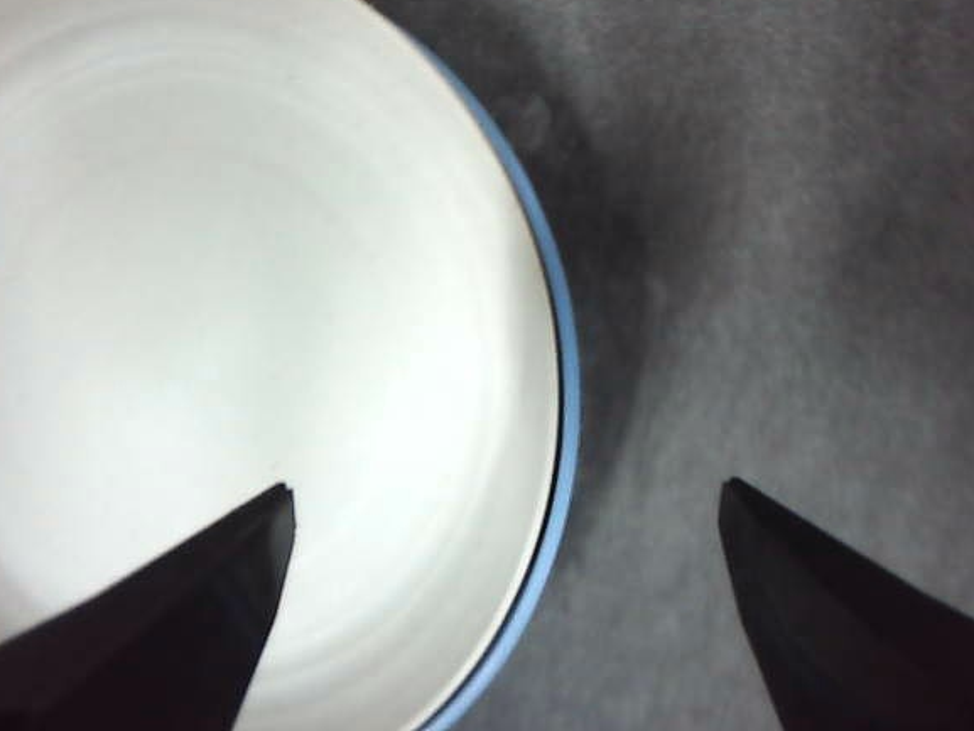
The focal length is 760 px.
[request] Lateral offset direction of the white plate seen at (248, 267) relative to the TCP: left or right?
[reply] left
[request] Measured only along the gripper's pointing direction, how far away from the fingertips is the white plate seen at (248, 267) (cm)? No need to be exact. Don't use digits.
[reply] nine centimetres
